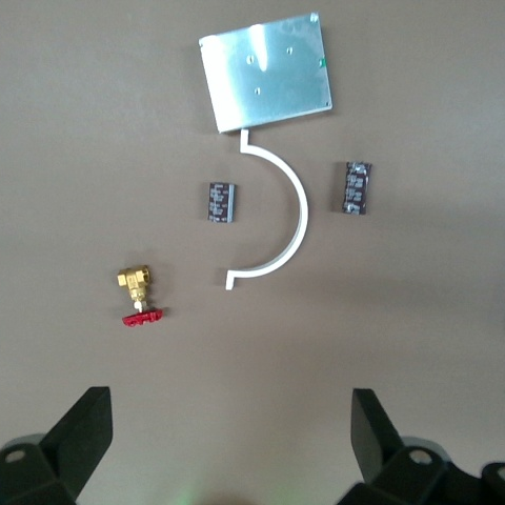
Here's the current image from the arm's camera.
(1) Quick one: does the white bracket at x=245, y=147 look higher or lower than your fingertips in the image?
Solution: The white bracket at x=245, y=147 is higher in the image.
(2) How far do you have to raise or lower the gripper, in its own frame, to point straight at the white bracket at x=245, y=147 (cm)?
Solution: Move 16.2 cm up.
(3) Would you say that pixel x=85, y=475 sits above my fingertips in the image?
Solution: No.
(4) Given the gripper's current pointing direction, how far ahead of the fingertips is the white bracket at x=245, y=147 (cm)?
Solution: The white bracket at x=245, y=147 is 32.7 cm ahead.
